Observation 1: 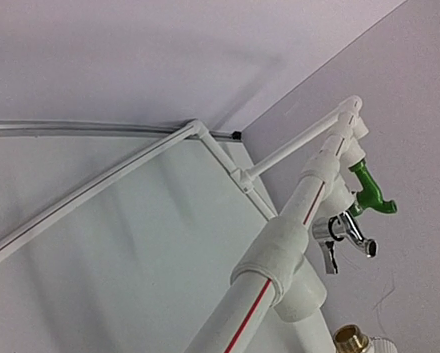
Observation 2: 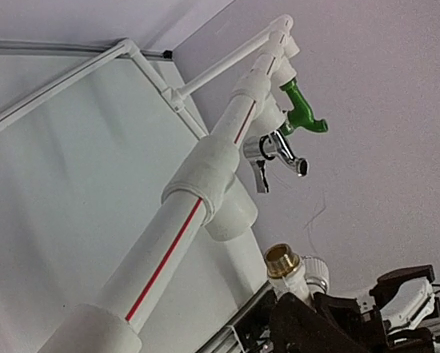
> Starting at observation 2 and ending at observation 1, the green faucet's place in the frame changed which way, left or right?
right
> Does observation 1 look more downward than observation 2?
no
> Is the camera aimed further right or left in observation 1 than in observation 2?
left
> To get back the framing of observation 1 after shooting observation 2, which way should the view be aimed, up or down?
up
